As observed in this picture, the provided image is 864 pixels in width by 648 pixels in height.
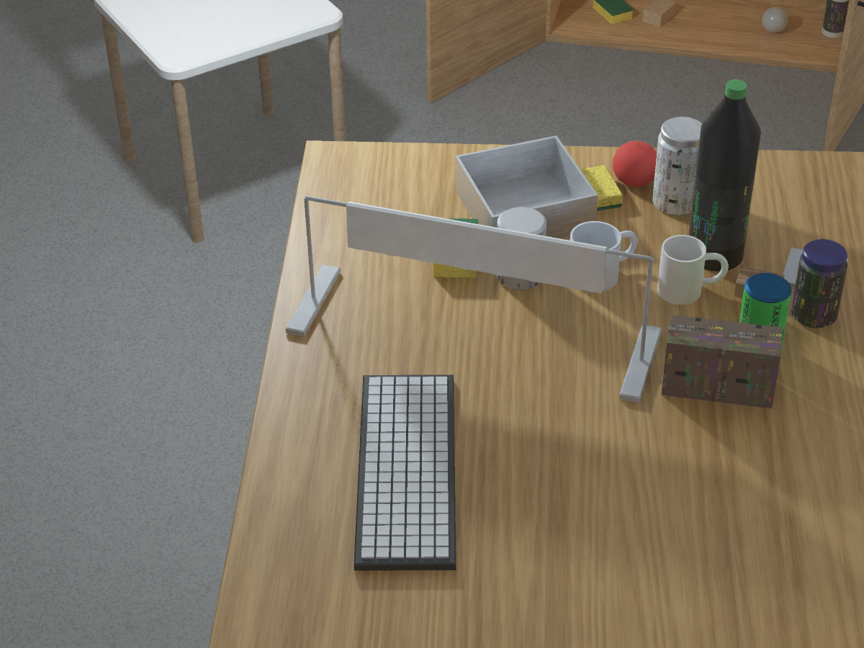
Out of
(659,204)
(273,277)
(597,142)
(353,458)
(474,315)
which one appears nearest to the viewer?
(353,458)

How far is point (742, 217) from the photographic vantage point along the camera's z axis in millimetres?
2497

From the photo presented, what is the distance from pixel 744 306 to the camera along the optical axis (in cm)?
234.9

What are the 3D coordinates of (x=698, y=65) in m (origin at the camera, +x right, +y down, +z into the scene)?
(0.698, -0.677, 4.306)

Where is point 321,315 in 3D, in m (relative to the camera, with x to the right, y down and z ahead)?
(-0.167, -0.014, 2.484)

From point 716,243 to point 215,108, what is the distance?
77.65 inches

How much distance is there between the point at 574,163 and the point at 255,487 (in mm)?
803

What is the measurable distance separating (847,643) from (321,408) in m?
0.785

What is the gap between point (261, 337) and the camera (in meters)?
3.502

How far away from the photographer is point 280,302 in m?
2.509

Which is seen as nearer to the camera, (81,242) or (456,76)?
(81,242)

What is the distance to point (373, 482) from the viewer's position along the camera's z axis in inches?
86.53

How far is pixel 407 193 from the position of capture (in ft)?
8.917

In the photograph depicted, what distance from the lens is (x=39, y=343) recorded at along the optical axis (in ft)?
11.463

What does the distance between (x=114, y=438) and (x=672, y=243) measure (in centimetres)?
131.3

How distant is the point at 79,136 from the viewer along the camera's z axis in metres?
4.086

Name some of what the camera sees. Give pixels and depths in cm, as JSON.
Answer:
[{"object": "jar", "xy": [819, 283], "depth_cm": 238.7}]
